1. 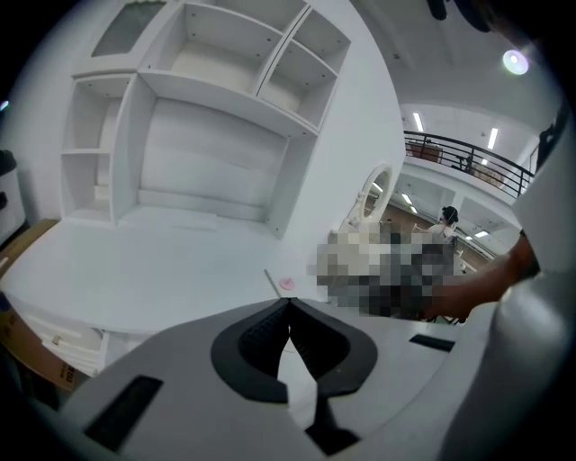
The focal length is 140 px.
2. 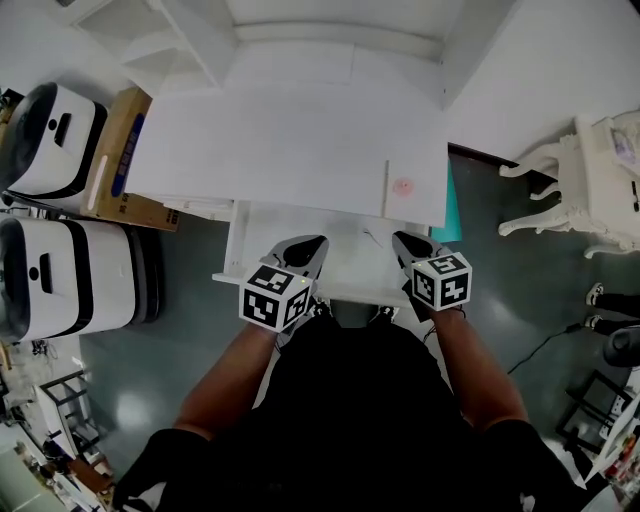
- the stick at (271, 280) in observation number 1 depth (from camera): 39 cm.
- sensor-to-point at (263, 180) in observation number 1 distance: 73 cm.
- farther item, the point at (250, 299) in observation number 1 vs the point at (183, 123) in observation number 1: The point at (183, 123) in observation number 1.
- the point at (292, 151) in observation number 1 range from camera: 65 cm.
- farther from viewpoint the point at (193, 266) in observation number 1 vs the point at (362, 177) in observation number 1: The point at (362, 177) in observation number 1.
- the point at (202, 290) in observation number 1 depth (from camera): 27 cm.
